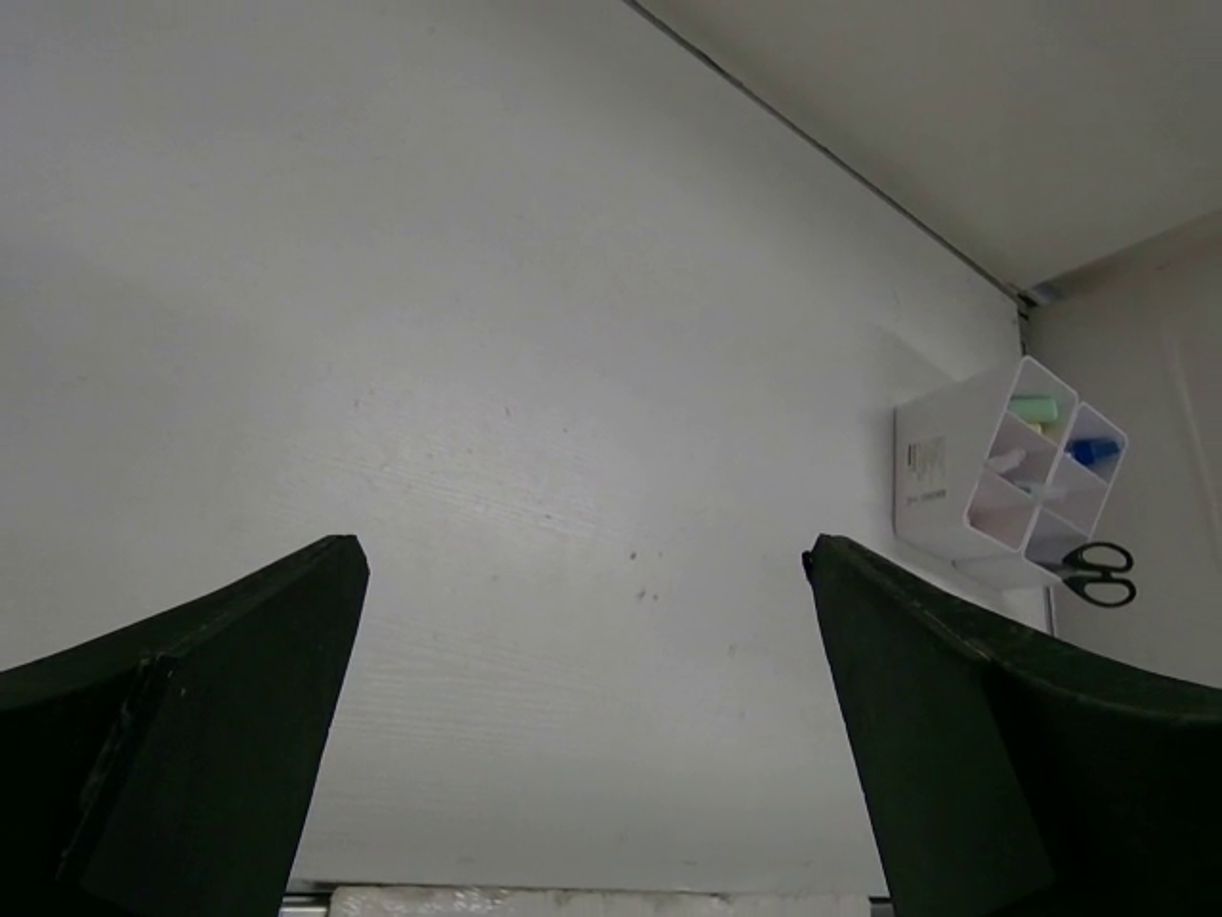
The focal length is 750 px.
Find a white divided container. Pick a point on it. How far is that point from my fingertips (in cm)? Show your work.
Where the fingertips would meet: pixel (586, 551), depth ≈ 14.9 cm
White divided container: pixel (1003, 524), depth ≈ 70.4 cm
Forward = object depth - fingertip depth = 70.4 - 14.9 = 55.5 cm
Right of the fingertips ≈ 37.3 cm
Down from the fingertips ≈ 3.6 cm
Distance = √(forward² + right² + down²) = √(55.5² + 37.3² + 3.6²) = 67.0 cm
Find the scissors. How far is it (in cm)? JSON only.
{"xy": [1093, 568], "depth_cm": 74.5}
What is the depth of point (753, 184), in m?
0.700
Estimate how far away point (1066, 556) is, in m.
0.738
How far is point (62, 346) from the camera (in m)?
0.351
